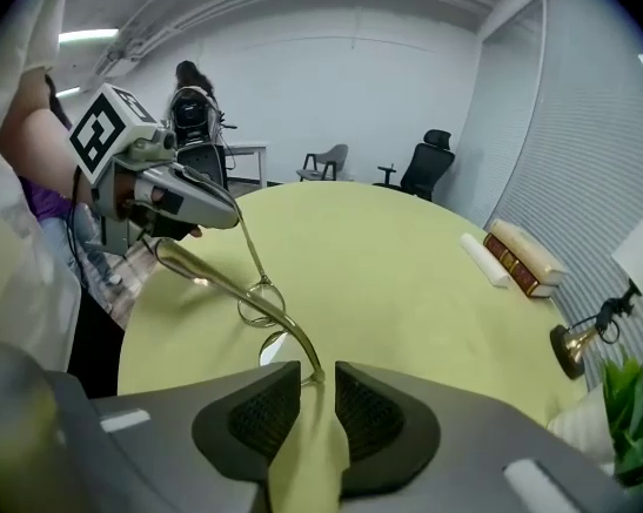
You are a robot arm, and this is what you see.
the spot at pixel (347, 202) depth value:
0.50 m
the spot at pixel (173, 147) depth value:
0.14 m
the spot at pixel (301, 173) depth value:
1.94 m
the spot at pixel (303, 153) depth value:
2.35 m
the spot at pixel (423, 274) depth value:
0.28 m
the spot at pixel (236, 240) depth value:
0.30 m
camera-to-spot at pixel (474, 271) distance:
0.31 m
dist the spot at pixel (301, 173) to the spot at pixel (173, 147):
1.99 m
